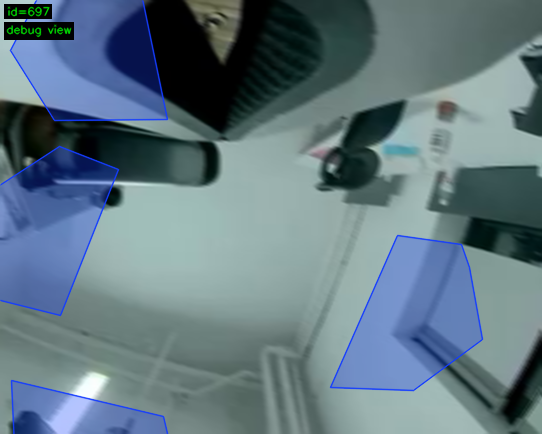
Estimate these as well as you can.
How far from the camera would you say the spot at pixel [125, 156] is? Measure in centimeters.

13 centimetres, roughly.

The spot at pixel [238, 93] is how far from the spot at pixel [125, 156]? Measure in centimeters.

That's roughly 8 centimetres.

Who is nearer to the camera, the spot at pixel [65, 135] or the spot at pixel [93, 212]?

Going with the spot at pixel [65, 135].

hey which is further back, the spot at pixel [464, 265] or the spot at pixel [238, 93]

The spot at pixel [464, 265], it's more distant.

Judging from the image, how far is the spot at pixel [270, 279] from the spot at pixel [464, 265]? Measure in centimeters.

It comes to 152 centimetres.

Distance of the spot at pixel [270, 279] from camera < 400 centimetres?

yep

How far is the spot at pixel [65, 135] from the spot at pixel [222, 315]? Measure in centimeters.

237 centimetres

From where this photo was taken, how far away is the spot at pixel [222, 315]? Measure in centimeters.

About 228 centimetres.

